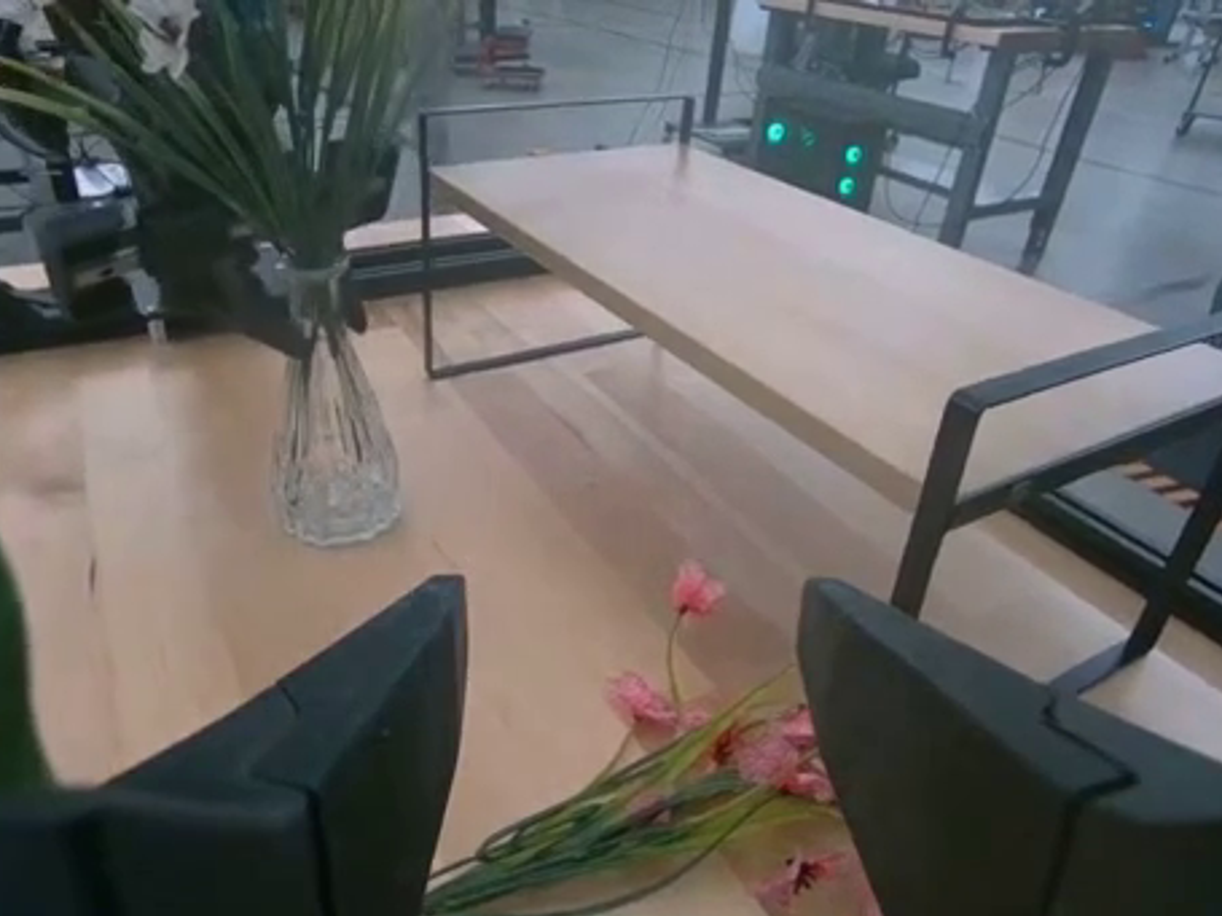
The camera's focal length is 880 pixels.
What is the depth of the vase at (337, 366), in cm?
46.2
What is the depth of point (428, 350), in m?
0.643
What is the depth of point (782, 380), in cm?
32.3
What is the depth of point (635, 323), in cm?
38.1
